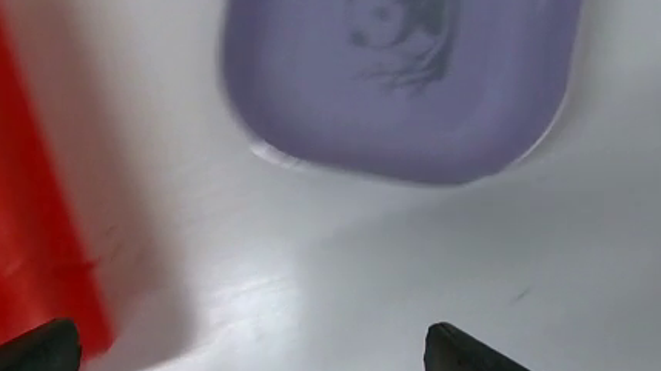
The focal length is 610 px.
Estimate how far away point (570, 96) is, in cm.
26.2
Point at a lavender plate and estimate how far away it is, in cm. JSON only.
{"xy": [401, 30], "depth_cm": 27.3}
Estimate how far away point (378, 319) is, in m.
0.281
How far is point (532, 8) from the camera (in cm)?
25.0
